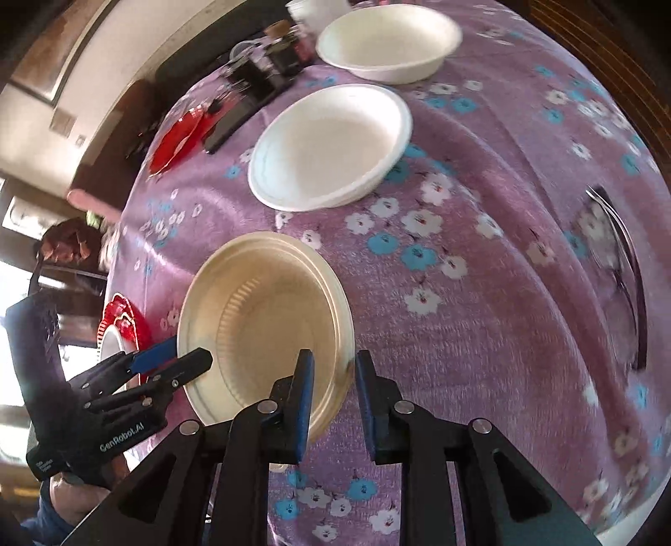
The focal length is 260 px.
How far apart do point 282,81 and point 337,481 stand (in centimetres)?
45.7

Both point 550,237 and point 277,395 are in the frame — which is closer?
point 277,395

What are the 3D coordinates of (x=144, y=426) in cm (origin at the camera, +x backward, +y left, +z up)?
(-9.9, 10.3, -7.5)

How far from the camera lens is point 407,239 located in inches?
6.66

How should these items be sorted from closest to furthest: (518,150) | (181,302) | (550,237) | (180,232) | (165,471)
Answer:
(165,471) < (550,237) < (518,150) < (181,302) < (180,232)

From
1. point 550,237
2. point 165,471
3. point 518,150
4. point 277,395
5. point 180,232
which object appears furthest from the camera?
point 180,232

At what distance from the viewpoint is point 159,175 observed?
0.374 m

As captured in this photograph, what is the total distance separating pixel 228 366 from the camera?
0.622 feet

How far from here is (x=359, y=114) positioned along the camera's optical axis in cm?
18.1

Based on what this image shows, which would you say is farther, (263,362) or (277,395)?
(263,362)

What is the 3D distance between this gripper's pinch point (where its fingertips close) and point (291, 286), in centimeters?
7.1

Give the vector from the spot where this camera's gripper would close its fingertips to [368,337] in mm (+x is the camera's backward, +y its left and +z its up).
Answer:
(-38, -23, 5)

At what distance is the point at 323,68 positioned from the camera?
0.809 feet

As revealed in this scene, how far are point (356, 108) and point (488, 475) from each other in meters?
0.243

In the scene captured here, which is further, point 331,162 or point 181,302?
point 181,302

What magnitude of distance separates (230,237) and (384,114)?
0.182m

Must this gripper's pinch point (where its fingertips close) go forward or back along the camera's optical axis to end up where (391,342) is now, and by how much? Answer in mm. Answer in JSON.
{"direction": "forward", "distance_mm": 31}

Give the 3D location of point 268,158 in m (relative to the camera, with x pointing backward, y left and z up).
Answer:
(-0.194, 0.053, 0.110)

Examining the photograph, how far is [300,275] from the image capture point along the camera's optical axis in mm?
169

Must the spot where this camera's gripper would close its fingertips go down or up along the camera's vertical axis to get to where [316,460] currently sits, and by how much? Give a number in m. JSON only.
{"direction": "down", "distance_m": 0.089}

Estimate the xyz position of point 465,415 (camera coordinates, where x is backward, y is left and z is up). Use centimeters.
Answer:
(-13.0, -8.2, -7.8)

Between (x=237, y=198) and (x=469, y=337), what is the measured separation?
0.820 feet

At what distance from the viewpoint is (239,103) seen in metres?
0.304

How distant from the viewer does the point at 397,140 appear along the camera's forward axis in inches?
5.45

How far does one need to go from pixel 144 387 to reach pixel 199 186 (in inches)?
10.62

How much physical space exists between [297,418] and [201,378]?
0.133m

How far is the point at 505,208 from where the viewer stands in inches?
5.47
